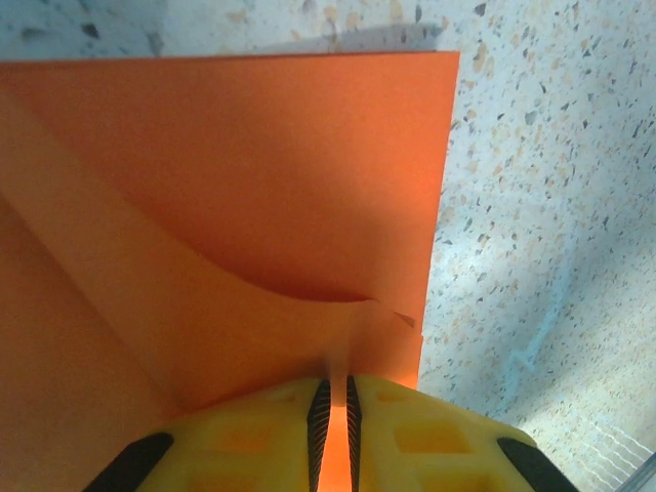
From the camera's viewpoint, is the spot at pixel x=466, y=146 closer in than the spot at pixel x=632, y=38? (Y/N)
Y
From the camera's viewpoint, is the spot at pixel x=472, y=25 closer in than the spot at pixel x=619, y=325? (Y/N)
Y
From the camera's viewpoint, is the spot at pixel x=480, y=219 closer in than the spot at pixel x=469, y=441? (Y/N)
N
how far the spot at pixel x=472, y=25 from the spot at pixel x=480, y=219
Report lengths in millimeters. Number only.
45
Is distance camera to the spot at pixel x=194, y=477 smaller than 120 millimeters? (Y/N)
Y
Measure how far the spot at pixel x=194, y=477 and the spot at pixel x=466, y=146 are from each other. Report lengths in millimeters. Number only.
81
I'm wondering how far the spot at pixel x=469, y=441 is from the spot at pixel x=619, y=325. Report lengths in millimeters. Number only.
186
